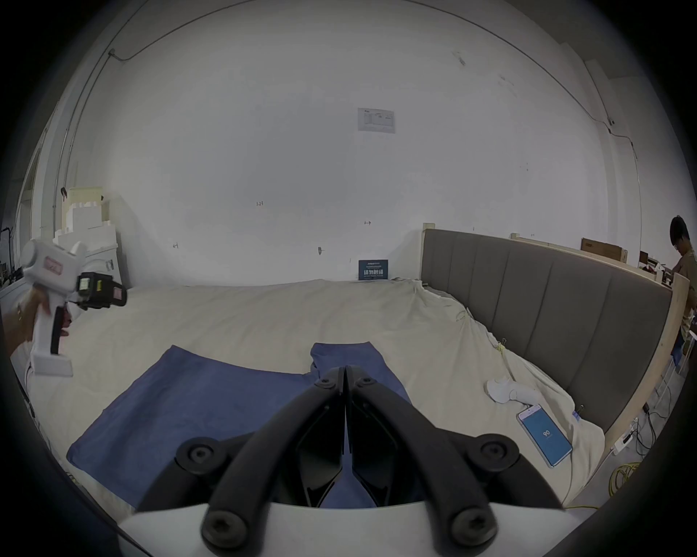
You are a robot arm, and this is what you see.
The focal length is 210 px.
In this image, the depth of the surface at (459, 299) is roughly 29 inches.
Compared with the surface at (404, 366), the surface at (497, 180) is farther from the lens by 26 inches.
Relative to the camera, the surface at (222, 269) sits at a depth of 44 inches.
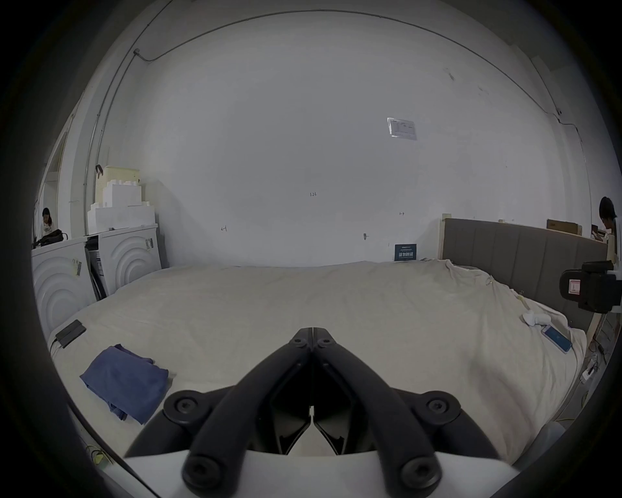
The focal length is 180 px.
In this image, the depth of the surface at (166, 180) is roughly 45 inches.
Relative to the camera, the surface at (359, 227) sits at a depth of 47 inches.
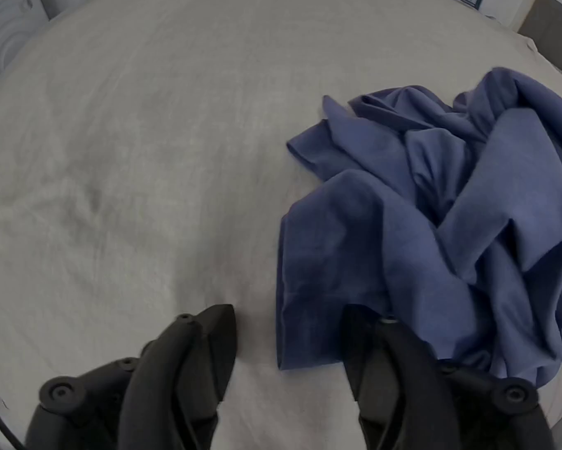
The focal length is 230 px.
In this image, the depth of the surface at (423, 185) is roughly 5 inches.
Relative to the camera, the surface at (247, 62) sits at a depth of 7 inches.
